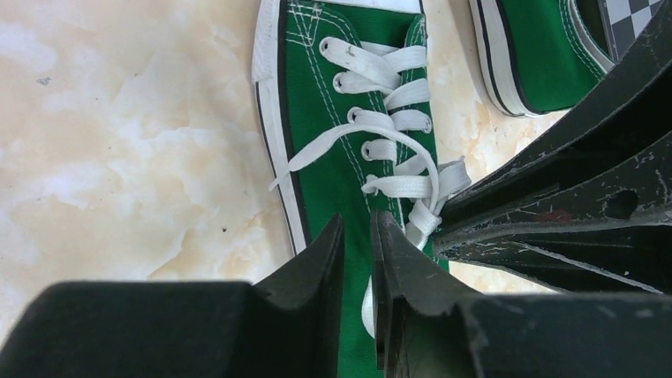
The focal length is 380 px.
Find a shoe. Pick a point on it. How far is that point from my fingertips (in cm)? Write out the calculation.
Where the fingertips would meet: pixel (362, 221), depth: about 14.9 cm
Shoe: pixel (338, 56), depth: about 16.5 cm
Forward = object depth - fingertip depth = 16.5 - 14.9 = 1.6 cm
Right of the fingertips: about -1.0 cm
Down from the fingertips: about -6.9 cm
Straight-line distance = sqrt(forward^2 + right^2 + down^2) = sqrt(1.6^2 + (-1.0)^2 + (-6.9)^2) = 7.2 cm
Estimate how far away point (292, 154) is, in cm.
17.9
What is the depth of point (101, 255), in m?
0.17
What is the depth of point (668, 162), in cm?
8.9
